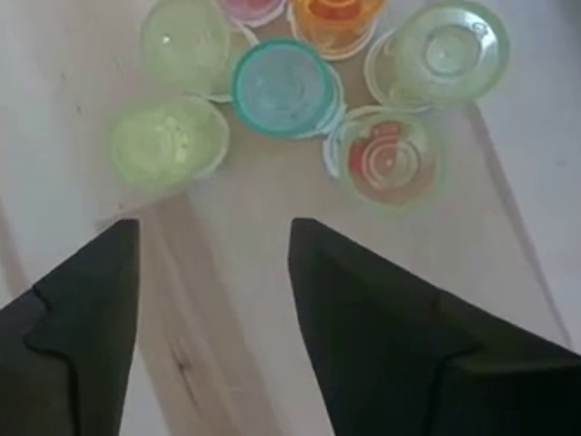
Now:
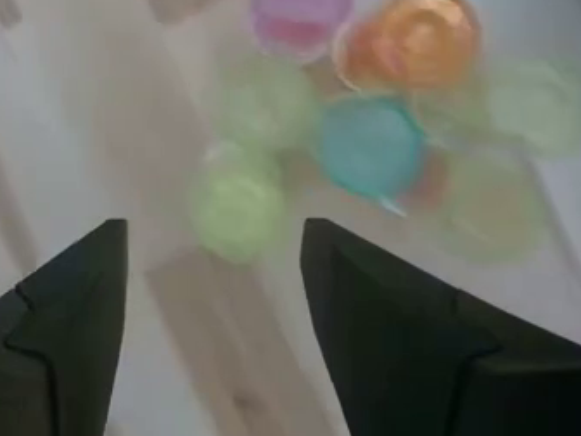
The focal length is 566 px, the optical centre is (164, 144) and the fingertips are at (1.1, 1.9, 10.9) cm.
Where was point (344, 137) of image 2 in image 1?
[258, 78]
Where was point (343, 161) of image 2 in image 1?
[252, 100]
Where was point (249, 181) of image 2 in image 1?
[174, 120]
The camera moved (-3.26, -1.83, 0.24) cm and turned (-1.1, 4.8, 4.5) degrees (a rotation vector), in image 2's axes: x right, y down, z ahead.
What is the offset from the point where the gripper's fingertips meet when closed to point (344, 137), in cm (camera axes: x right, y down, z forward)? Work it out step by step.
Same point in image 1: (258, 78)
Lens distortion: small
With the camera's turn undone = (258, 78) rotated by (1.1, -4.8, -4.5) degrees = (204, 62)
Parallax in x = 204 - 344 = -140 px
Pixels from centre = 204 - 164 = 40 px
Depth = (focal length · move right - pixels from centre · move ahead) / parallax = (566 · (-3.26) - 40 · 0.24) / (-140) = (-1845.16 - 9.6) / (-140) = -1854.76 / (-140) = 13.2 cm
Right of the camera = (x - centre x) · depth / focal length = (344 - 164) · 13.2 / 566 = 4.2 cm
Down from the camera = (y - centre y) · depth / focal length = (137 - 144) · 13.2 / 566 = -0.2 cm
Offset = (right, down, depth) - fingertips = (4.2, -0.2, 13.2) - (1.1, 1.9, 10.9) = (3.1, -2.1, 2.3) cm
Between the fingers? no
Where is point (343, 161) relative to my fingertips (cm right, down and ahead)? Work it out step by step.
Same point in image 1: (252, 100)
Lens distortion: small
With the camera's turn undone = (252, 100) rotated by (1.1, -4.8, -4.5) degrees = (200, 85)
Parallax in x = 200 - 343 = -143 px
Pixels from centre = 200 - 164 = 36 px
Depth = (focal length · move right - pixels from centre · move ahead) / parallax = (566 · (-3.26) - 36 · 0.24) / (-143) = (-1845.16 - 8.64) / (-143) = -1853.8 / (-143) = 13.0 cm
Right of the camera = (x - centre x) · depth / focal length = (343 - 164) · 13.0 / 566 = 4.1 cm
Down from the camera = (y - centre y) · depth / focal length = (161 - 144) · 13.0 / 566 = 0.4 cm
Offset = (right, down, depth) - fingertips = (4.1, 0.4, 13.0) - (1.1, 1.9, 10.9) = (3.0, -1.5, 2.1) cm
Between the fingers? no
